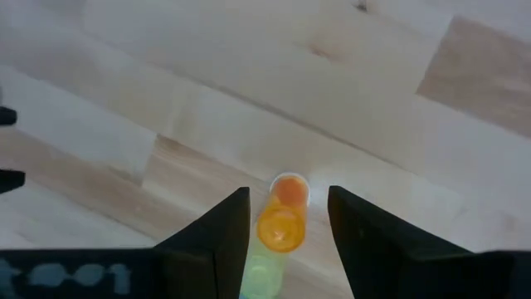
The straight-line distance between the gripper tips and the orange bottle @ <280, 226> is 0.017 metres.
